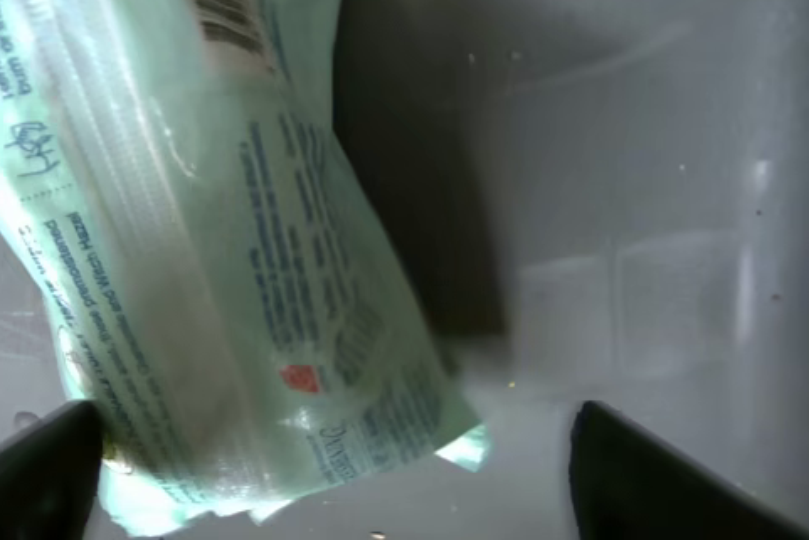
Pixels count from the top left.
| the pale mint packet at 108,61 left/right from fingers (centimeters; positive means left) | 2.8 |
